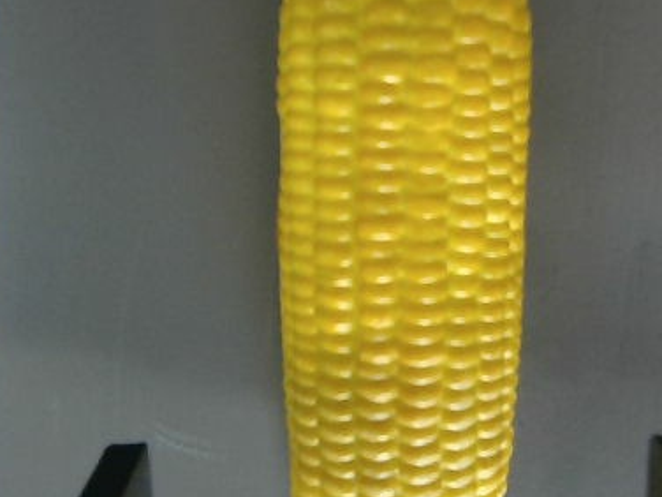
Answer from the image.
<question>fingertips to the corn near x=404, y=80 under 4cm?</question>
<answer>no</answer>
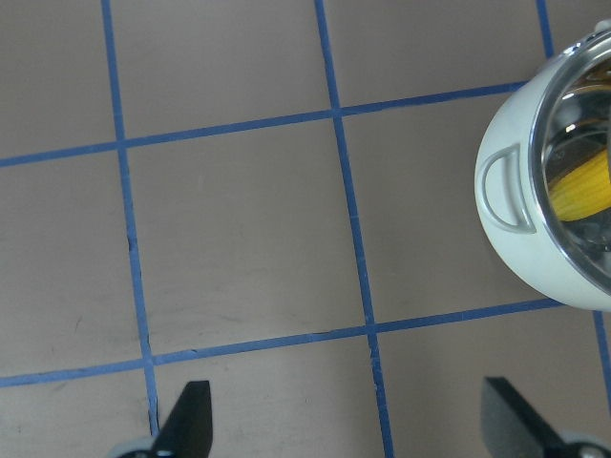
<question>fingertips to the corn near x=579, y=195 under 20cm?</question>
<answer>no</answer>
